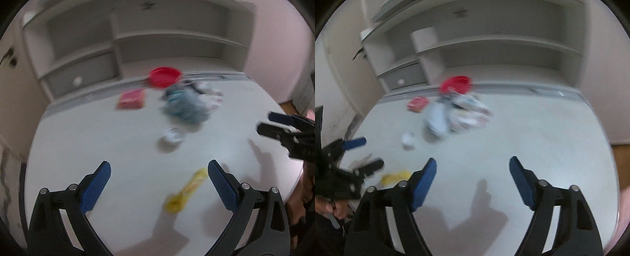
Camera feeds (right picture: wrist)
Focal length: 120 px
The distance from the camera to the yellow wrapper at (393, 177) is 172 millimeters.
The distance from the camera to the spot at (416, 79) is 381 millimeters.
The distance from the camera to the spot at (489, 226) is 120 millimeters.
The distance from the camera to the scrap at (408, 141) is 235 millimeters.
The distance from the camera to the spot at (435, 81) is 380 millimeters.
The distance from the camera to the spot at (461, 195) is 155 millimeters.
